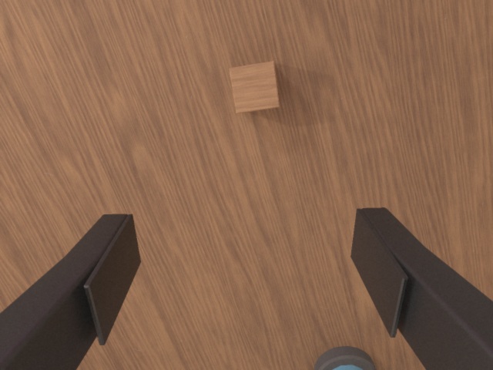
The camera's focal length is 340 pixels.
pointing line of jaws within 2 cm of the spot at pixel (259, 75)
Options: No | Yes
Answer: No
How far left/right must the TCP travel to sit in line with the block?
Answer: right 1.2 cm
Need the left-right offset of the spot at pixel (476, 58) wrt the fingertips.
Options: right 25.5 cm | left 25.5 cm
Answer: right 25.5 cm
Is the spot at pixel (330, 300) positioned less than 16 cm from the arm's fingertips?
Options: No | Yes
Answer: No
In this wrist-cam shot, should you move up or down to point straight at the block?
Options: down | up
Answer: up
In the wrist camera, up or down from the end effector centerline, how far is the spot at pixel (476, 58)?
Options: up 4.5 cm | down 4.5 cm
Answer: up 4.5 cm
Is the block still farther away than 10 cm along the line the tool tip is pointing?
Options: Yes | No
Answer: Yes
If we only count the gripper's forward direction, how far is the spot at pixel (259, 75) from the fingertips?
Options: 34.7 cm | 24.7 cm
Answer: 24.7 cm
